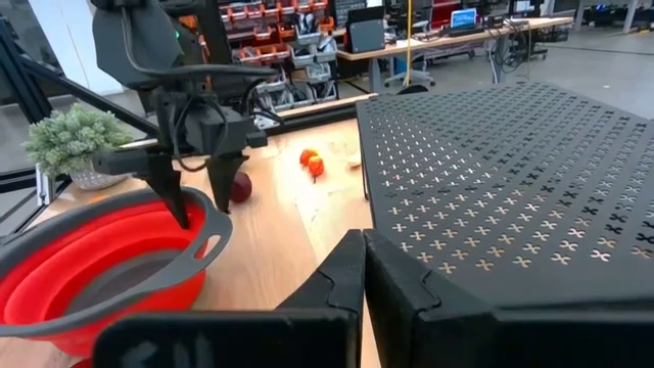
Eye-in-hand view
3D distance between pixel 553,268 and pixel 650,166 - 4.8 in
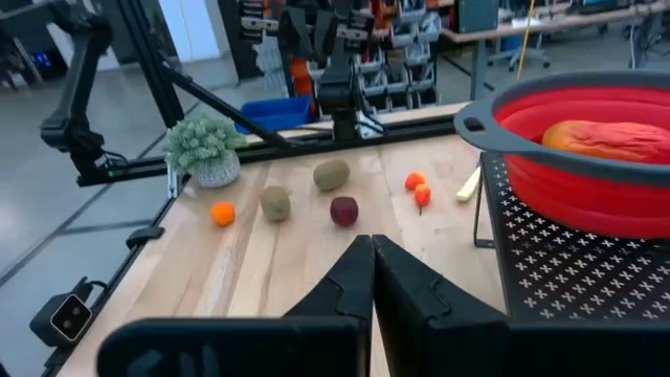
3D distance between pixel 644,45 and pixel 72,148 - 134.3 in
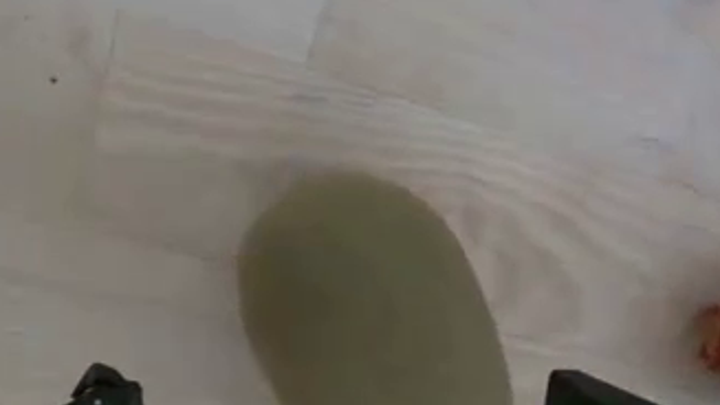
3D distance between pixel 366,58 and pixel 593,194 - 2.5 in
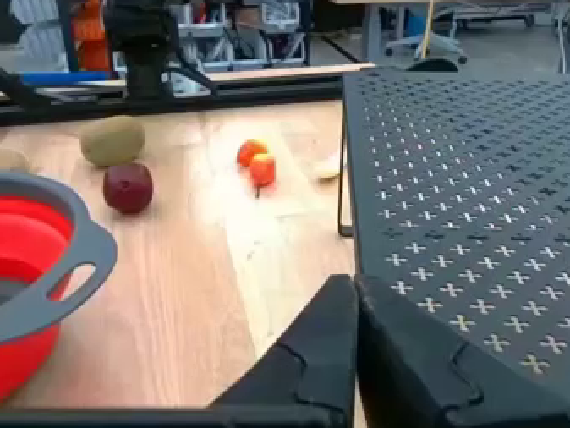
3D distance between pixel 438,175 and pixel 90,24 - 105.3 in
